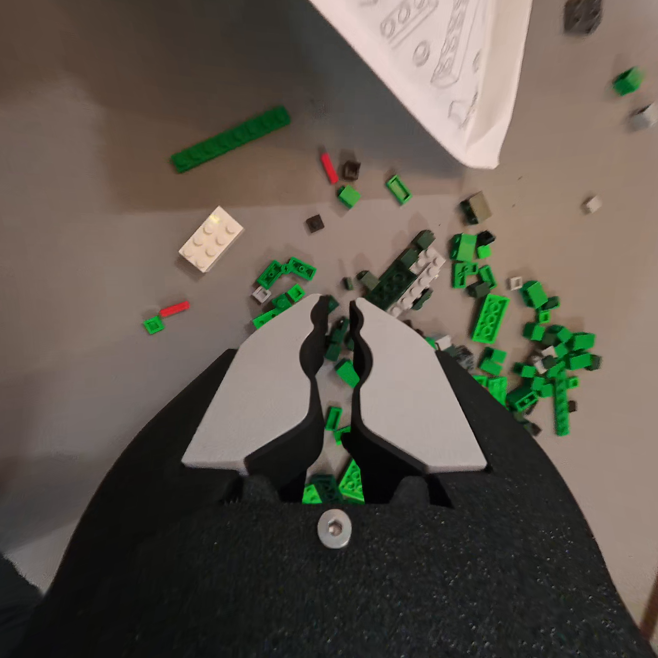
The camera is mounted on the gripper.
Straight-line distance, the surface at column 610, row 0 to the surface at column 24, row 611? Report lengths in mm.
Close to 469 millimetres.
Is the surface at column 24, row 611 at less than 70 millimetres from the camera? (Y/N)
N
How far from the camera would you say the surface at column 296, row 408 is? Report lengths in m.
It's roughly 0.076 metres from the lens.
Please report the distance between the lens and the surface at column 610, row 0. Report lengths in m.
That's 0.163 metres.
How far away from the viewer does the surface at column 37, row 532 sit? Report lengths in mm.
The camera is 191 millimetres from the surface at column 37, row 532.
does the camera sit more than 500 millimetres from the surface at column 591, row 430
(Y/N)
N
